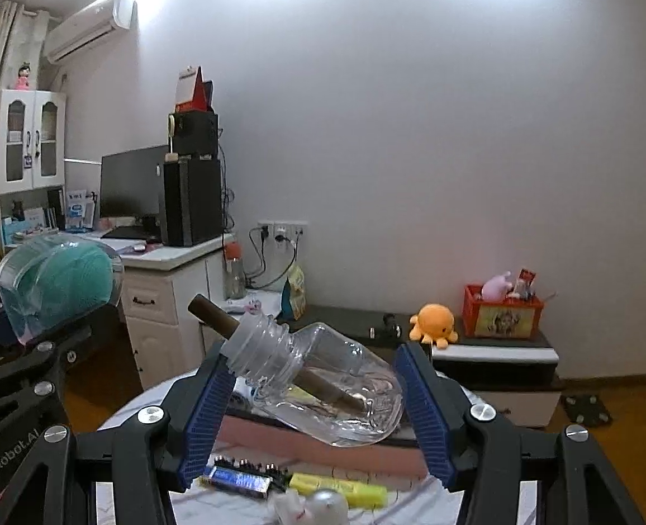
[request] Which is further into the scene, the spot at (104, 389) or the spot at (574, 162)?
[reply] The spot at (104, 389)
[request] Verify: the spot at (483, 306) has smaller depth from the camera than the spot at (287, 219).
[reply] Yep
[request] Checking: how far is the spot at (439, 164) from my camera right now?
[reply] 1.37 m
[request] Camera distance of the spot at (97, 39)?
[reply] 1.54 m
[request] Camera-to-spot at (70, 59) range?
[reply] 1.68 m
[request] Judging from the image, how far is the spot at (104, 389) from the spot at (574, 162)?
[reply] 2.55 m
